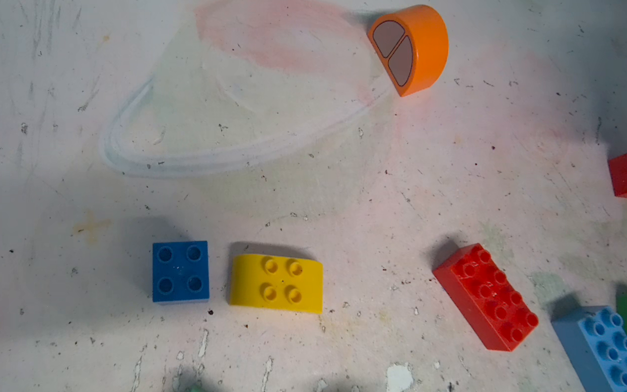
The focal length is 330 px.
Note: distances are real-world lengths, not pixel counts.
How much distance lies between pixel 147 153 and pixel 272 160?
94 millimetres

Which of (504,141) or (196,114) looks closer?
(196,114)

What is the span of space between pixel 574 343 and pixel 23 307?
37.9 centimetres

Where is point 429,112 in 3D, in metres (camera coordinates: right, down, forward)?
(0.095, -0.066, 0.320)

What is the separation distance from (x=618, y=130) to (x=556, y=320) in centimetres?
19.2

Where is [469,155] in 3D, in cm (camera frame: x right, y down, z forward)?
(12.5, -3.0, 31.7)

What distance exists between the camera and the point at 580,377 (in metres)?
0.279

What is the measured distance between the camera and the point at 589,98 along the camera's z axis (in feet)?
1.245

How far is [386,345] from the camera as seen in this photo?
0.242 m

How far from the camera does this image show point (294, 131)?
0.900 feet

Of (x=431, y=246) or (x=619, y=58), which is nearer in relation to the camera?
(x=431, y=246)

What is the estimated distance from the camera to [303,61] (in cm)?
29.9

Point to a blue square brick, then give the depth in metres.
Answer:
(179, 271), 0.175 metres

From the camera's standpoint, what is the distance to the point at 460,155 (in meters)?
0.315

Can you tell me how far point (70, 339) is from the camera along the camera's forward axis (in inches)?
7.01

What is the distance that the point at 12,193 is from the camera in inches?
7.56

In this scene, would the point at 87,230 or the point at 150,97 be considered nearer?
the point at 87,230
